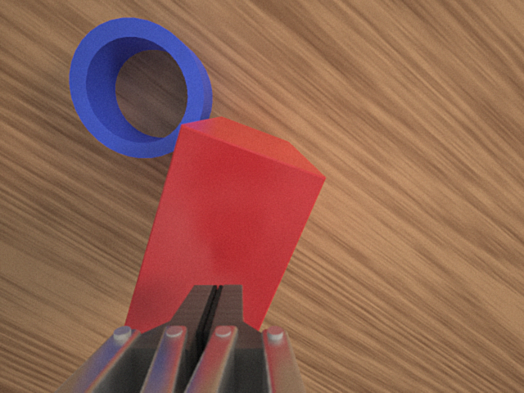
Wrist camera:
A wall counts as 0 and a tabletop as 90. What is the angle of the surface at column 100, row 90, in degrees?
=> 0 deg.
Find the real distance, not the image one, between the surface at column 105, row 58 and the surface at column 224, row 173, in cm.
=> 17.4 cm.
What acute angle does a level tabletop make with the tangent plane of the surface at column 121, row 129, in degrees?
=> 90 deg.
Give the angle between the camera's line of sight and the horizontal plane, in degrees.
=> 73 deg.
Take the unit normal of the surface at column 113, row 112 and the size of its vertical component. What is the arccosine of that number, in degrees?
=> 90 deg.
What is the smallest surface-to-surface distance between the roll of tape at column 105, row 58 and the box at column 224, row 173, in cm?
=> 1.1 cm.
